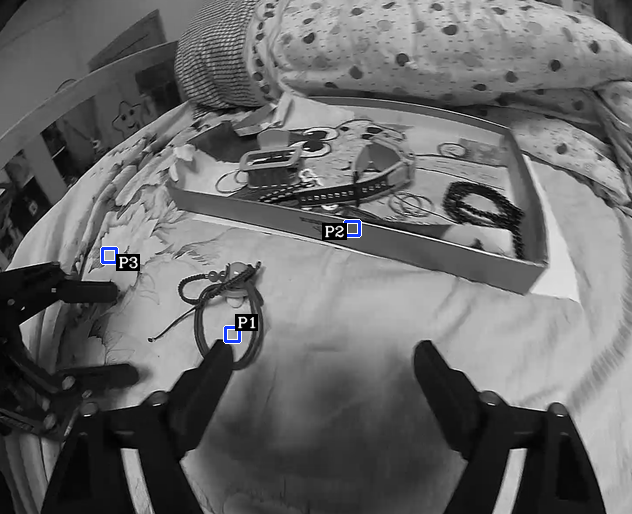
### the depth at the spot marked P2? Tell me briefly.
Its depth is about 175 millimetres.

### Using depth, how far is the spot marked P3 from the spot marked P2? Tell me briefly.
About 257 millimetres.

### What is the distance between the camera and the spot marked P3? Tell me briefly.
Looks like 232 millimetres.

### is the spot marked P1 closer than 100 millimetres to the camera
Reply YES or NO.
NO

